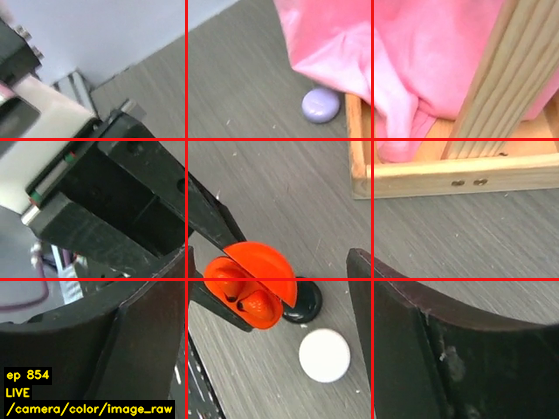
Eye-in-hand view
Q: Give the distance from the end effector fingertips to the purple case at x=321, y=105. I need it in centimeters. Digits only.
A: 33.1
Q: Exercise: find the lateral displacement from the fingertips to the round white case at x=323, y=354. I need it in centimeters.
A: 4.9 to the right
